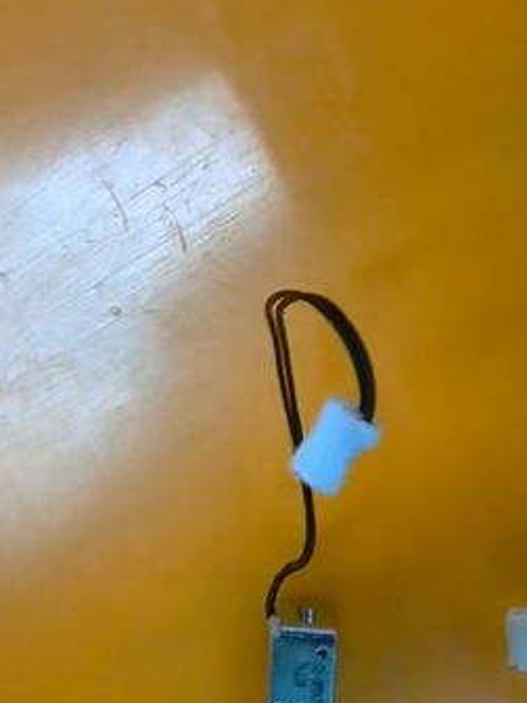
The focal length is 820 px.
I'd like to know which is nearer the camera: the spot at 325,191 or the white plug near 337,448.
The white plug near 337,448.
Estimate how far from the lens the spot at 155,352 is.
Roughly 12.9 centimetres from the viewpoint.
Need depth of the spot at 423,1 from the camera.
Close to 11.5 centimetres.
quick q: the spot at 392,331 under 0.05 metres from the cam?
no
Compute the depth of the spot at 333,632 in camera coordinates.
It's about 12.1 centimetres away.
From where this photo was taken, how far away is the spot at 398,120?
I'd say 11.8 centimetres.
